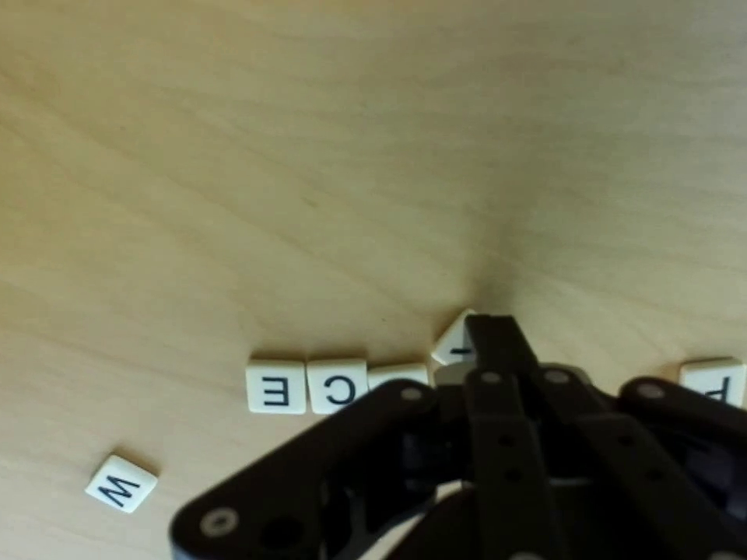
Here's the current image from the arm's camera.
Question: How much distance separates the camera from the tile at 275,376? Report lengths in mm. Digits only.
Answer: 178

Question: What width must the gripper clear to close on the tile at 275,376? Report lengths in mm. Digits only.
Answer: 18

